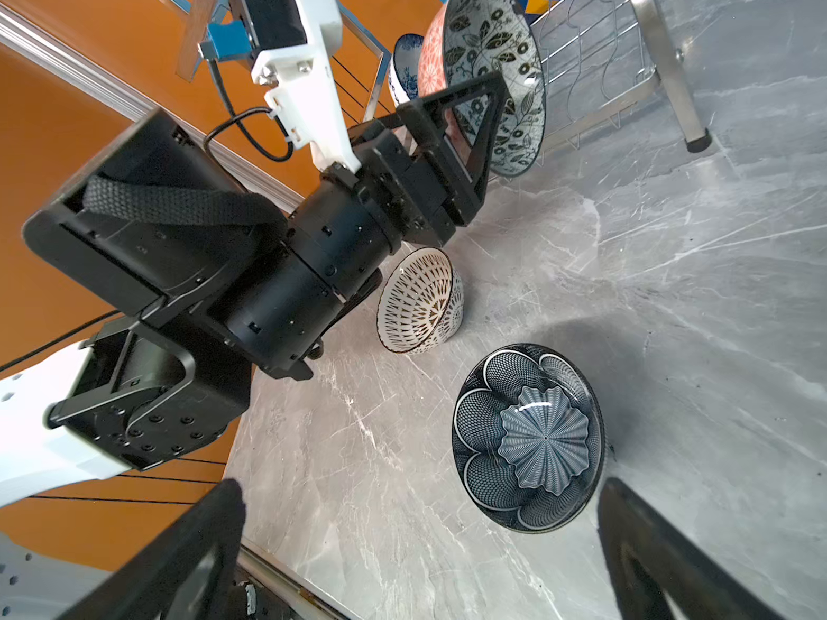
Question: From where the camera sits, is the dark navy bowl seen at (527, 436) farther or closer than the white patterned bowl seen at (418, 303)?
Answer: closer

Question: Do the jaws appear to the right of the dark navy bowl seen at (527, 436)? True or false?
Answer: False

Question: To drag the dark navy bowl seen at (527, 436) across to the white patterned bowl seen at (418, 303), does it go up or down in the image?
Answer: up

